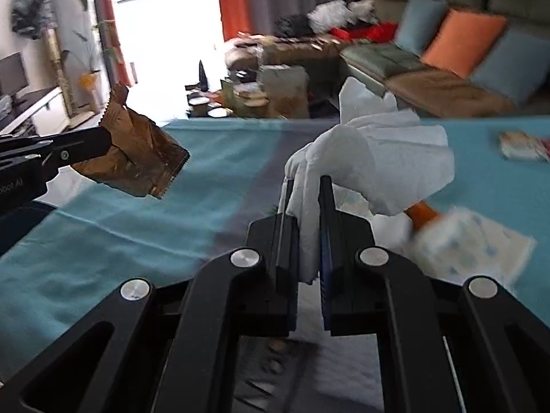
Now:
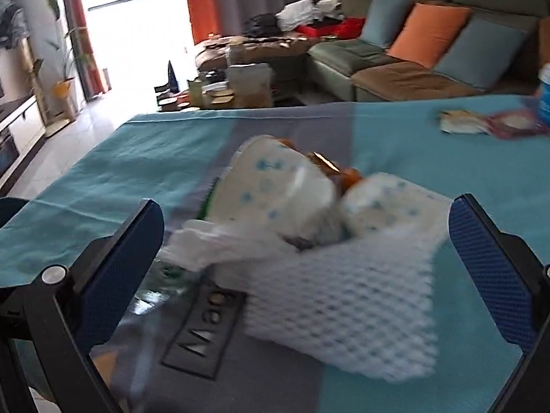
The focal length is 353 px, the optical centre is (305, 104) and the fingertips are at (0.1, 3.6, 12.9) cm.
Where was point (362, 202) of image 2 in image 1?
[440, 242]
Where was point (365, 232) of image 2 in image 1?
[445, 275]
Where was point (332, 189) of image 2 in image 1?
[405, 224]
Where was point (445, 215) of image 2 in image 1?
[524, 255]
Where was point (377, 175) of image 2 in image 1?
[453, 212]
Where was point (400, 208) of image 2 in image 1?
[478, 247]
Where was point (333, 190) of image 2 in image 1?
[406, 225]
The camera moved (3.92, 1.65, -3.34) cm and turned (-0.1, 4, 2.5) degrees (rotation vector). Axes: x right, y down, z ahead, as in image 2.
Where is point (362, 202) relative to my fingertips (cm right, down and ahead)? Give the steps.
Same point in image 1: (440, 242)
Lens distortion: too large to triangulate
Estimated depth ≈ 26.3 cm
Right of the camera ≈ 4.4 cm
Down from the camera ≈ 7.5 cm
Offset = (right, down, depth) - fingertips = (4.4, 7.5, 26.3) - (0.1, 3.6, 12.9) = (4.3, 3.9, 13.4) cm
Between the fingers? no
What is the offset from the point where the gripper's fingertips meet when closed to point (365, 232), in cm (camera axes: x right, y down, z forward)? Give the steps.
Same point in image 1: (445, 275)
Lens distortion: too large to triangulate
Estimated depth ≈ 24.4 cm
Right of the camera ≈ 4.4 cm
Down from the camera ≈ 9.3 cm
Offset = (right, down, depth) - fingertips = (4.4, 9.3, 24.4) - (0.1, 3.6, 12.9) = (4.3, 5.7, 11.5) cm
Between the fingers? no
